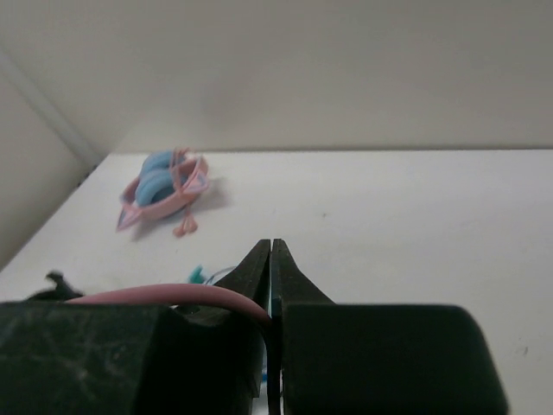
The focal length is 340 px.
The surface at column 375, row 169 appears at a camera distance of 540 mm.
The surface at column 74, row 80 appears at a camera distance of 662 mm.
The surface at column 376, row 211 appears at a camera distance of 482 mm.
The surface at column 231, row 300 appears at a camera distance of 72 mm.
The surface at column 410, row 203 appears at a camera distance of 476 mm.
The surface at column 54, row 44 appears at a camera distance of 605 mm.
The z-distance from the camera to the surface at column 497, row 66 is 417 mm.
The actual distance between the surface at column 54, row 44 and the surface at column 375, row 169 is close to 611 mm.
